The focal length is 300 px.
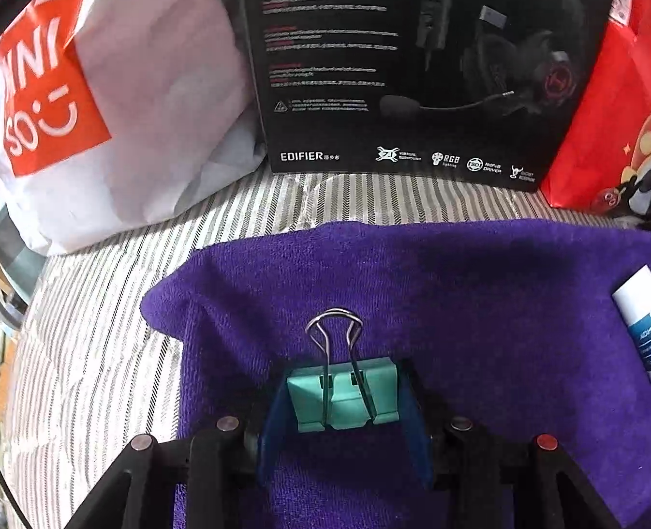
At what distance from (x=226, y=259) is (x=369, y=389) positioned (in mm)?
78

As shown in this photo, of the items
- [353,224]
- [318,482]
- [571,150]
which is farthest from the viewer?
[571,150]

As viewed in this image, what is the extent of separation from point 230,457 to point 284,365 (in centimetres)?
5.7

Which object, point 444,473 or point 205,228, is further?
point 205,228

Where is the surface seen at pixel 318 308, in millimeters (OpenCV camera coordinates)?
(-3, 19, 130)

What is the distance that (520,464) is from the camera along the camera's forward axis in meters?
0.054

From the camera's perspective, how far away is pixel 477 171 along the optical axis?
18.6 cm

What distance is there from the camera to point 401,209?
0.185 meters

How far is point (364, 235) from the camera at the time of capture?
4.88 inches

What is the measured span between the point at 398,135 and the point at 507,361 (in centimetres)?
14.6

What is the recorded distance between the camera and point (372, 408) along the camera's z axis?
104 millimetres

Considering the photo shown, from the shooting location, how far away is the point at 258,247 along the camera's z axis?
0.404 feet

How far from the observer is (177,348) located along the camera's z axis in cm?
14.0

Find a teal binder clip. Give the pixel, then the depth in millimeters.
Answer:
(343, 398), 103 millimeters

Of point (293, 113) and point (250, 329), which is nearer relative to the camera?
point (250, 329)

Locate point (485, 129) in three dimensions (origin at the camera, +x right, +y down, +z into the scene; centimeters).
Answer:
(10.1, -9.0, 15.8)

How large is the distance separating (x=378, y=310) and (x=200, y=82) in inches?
5.90

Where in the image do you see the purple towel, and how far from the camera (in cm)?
(493, 294), 13.5 cm

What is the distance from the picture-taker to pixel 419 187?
0.196 m
